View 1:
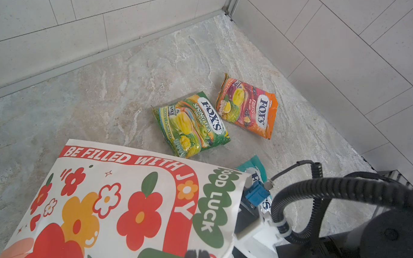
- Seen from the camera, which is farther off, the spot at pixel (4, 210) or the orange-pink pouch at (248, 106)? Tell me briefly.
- The orange-pink pouch at (248, 106), by depth.
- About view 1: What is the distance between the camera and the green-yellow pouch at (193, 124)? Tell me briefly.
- About 0.443 m from the camera.
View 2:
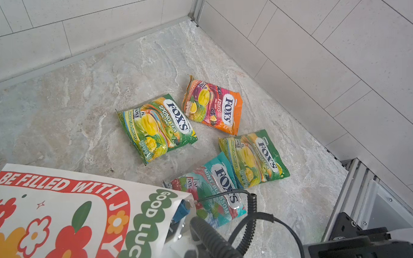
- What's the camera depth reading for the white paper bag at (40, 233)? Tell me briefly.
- 0.145 m.
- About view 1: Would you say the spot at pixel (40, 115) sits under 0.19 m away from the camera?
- no
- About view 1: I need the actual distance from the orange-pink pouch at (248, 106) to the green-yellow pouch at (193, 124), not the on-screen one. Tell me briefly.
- It comes to 0.165 m.
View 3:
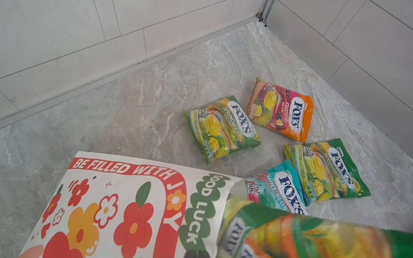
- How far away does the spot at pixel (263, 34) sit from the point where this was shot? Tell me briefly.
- Looks like 0.699 m.
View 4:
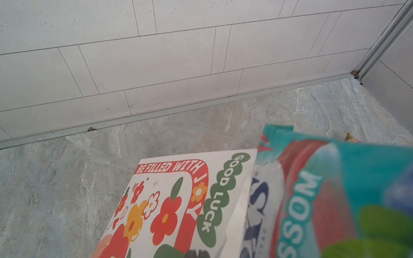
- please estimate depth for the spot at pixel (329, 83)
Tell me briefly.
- Its depth is about 0.702 m.
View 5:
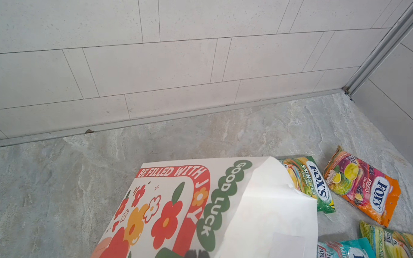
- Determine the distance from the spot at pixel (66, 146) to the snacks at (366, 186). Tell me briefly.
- I get 0.735 m.
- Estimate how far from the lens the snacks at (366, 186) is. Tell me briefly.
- I'd estimate 0.497 m.
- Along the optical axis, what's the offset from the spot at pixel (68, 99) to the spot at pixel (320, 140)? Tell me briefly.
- 0.133 m farther.
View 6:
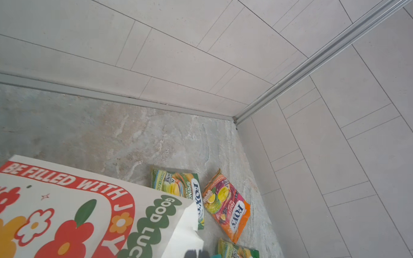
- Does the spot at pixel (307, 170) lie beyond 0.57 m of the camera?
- yes
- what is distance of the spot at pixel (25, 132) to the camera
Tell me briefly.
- Estimated at 0.352 m.
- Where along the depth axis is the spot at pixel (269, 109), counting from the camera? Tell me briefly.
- 0.825 m, roughly.
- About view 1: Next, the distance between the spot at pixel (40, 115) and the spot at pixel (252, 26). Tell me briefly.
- About 0.690 m apart.
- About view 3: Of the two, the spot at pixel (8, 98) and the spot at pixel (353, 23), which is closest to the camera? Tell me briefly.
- Closer: the spot at pixel (8, 98)
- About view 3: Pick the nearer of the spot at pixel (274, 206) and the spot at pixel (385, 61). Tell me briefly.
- the spot at pixel (274, 206)
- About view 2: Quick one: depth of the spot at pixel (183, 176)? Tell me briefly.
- Around 0.411 m.
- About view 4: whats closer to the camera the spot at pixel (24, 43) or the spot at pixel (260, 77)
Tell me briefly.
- The spot at pixel (24, 43) is in front.
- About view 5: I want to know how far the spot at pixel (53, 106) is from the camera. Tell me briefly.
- 0.472 m or so.
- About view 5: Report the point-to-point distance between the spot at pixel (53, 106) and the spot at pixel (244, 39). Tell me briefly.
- Roughly 0.490 m.
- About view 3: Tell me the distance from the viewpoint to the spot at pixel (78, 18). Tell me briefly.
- It's roughly 0.410 m from the lens.
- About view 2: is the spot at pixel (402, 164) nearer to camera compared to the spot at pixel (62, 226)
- no
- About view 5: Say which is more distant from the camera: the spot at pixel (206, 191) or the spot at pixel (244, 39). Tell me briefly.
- The spot at pixel (244, 39) is further away.
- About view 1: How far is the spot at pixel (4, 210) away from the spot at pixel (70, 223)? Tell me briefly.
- Straight line: 0.237 m.
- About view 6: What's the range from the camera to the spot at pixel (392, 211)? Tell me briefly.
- That's 0.558 m.
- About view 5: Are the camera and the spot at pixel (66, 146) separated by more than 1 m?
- no
